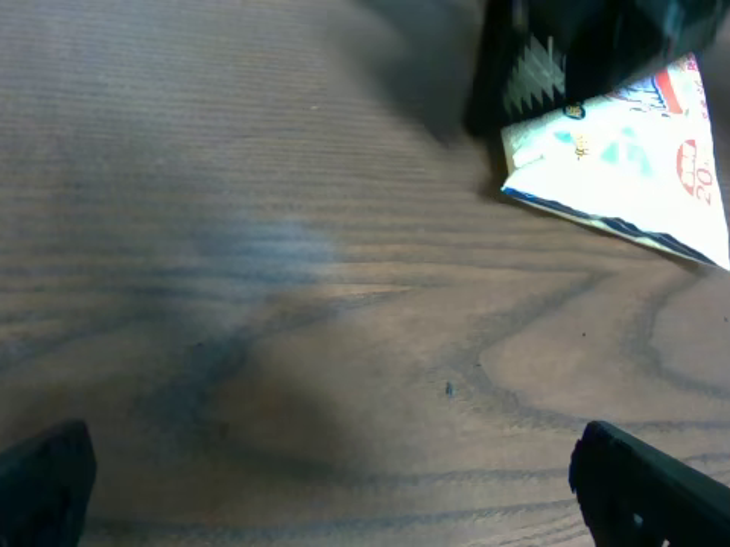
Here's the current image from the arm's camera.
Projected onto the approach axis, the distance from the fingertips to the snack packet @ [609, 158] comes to 19 centimeters.
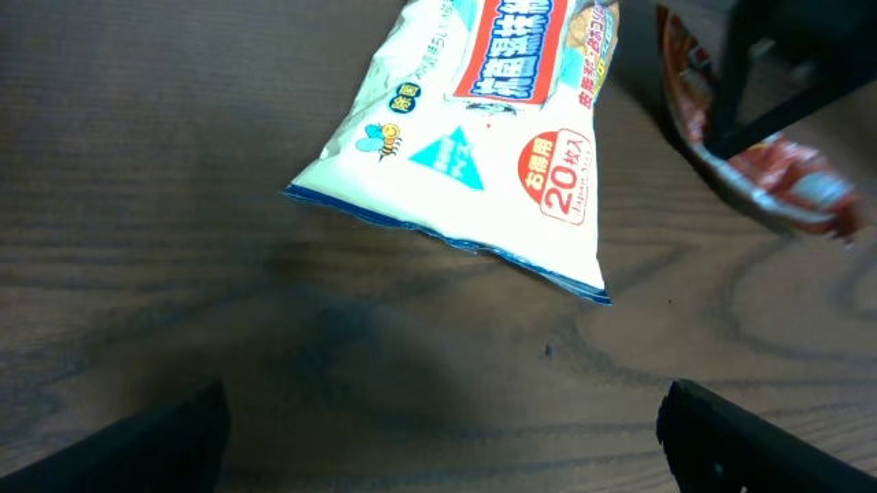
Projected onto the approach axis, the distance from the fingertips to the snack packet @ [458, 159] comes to 11 centimeters.
